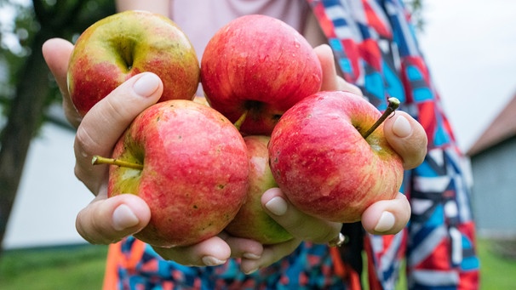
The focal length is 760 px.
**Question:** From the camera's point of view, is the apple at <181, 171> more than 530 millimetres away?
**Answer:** no

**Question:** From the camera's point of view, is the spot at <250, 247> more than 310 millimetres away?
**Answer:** yes

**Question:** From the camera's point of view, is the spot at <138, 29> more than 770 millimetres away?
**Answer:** no

